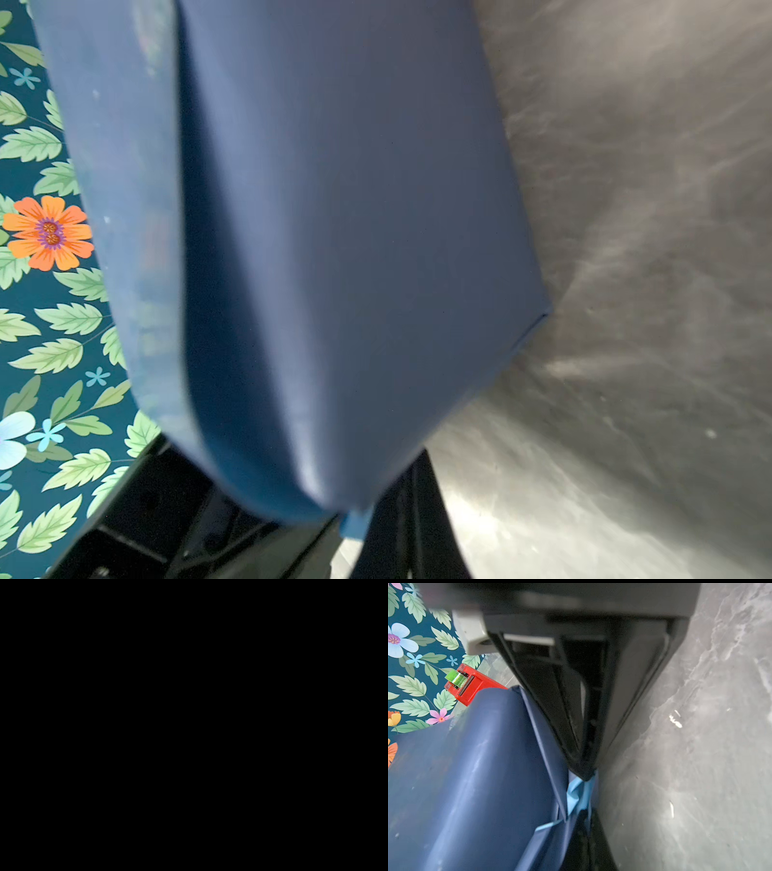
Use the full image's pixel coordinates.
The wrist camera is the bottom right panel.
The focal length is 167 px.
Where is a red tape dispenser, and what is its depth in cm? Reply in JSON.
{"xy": [468, 686], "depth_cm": 23.6}
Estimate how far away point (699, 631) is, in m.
0.141
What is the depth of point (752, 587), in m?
0.132
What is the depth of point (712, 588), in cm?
15.5
